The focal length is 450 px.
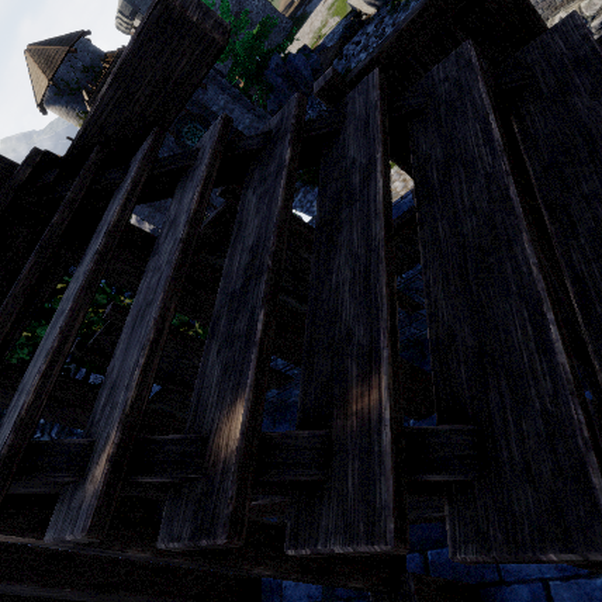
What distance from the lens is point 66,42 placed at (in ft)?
92.8

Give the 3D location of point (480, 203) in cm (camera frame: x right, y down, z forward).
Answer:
(54, -30, 133)

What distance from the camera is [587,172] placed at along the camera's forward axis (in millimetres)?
1312

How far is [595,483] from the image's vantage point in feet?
2.74

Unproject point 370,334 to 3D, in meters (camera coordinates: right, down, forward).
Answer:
(0.19, 0.08, 1.21)

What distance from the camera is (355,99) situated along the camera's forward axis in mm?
1920

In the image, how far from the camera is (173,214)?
198cm

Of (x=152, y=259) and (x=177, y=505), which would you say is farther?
(x=152, y=259)

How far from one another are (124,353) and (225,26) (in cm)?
180

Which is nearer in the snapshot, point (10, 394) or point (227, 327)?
point (227, 327)

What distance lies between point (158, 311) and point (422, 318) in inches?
134

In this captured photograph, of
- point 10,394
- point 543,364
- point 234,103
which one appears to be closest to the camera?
point 543,364

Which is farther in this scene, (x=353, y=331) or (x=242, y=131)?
(x=242, y=131)

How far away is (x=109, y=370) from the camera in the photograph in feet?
5.44

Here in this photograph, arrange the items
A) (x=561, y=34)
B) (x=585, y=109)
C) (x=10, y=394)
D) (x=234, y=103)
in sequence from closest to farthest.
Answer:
(x=585, y=109) < (x=561, y=34) < (x=10, y=394) < (x=234, y=103)

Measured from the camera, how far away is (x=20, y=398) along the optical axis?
157cm

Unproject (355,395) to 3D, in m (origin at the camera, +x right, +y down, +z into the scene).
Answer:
(0.14, 0.24, 1.15)

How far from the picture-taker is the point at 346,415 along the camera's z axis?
3.77 feet

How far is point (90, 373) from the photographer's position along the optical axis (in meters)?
7.39

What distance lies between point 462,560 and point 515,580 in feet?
9.66

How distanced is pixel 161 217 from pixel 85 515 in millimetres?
34212

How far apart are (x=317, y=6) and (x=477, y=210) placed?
5816 cm

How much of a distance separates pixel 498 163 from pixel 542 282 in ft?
1.50
